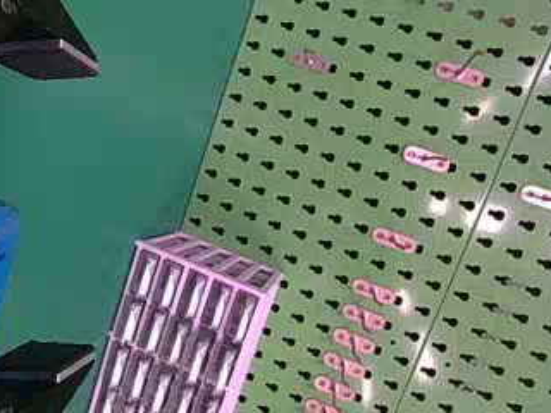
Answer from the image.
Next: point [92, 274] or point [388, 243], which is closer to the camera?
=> point [92, 274]
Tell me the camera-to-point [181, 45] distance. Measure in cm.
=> 49.0 centimetres
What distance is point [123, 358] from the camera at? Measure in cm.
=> 59.7 centimetres
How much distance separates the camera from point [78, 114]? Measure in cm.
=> 37.1 centimetres
